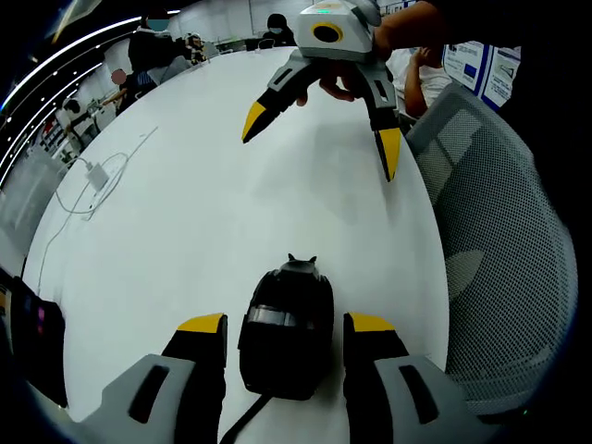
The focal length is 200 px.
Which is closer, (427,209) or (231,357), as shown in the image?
(231,357)

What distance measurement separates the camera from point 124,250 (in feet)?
0.653

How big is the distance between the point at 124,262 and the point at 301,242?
23.8cm

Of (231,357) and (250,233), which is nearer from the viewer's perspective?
(231,357)

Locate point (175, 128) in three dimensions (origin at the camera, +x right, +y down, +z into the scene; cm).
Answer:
(-27.7, -23.3, 36.7)

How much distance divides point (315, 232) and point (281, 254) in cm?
4.3

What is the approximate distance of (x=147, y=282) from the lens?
6.95 inches

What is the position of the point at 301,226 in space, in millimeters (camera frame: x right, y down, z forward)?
(11, 1, 210)

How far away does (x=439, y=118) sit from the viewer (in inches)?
8.57

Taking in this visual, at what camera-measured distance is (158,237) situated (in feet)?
0.683

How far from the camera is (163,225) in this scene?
0.218 m

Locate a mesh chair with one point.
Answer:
(499, 232)

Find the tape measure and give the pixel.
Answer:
(287, 335)

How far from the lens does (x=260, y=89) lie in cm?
44.8

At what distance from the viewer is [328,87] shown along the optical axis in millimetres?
194

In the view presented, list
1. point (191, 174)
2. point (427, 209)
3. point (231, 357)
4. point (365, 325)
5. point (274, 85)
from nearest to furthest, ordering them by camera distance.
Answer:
point (365, 325) < point (231, 357) < point (274, 85) < point (427, 209) < point (191, 174)

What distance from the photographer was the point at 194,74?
29.29 inches

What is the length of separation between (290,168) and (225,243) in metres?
0.131

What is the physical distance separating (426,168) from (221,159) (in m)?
0.329
